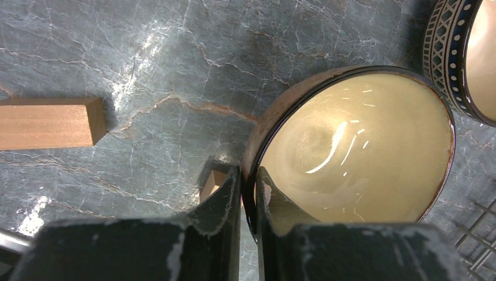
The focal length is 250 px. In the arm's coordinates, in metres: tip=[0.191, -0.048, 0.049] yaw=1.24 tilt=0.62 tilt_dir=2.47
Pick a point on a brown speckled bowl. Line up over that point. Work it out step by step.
Brown speckled bowl: at (357, 146)
Spot straight below the gripper: (235, 149)
Error right in the image ≈ 0.085 m
Error up in the image ≈ 0.003 m
Image right, in the arm's axes = (cos(yaw), sin(yaw)) = (cos(1.24), sin(1.24)) = (0.325, 0.946)
Image up, in the arm's axes = (-sin(yaw), cos(yaw)) = (-0.946, 0.325)
Move = error right × image right + error up × image up = 0.085 × (0.325, 0.946) + 0.003 × (-0.946, 0.325) = (0.025, 0.081) m
Goal = tip + move = (0.191, -0.048) + (0.025, 0.081) = (0.216, 0.033) m
Distance to move = √(0.025² + 0.081²) = 0.085 m
Already lined up (within 0.02 m)? 0.085 ≥ 0.02, so no
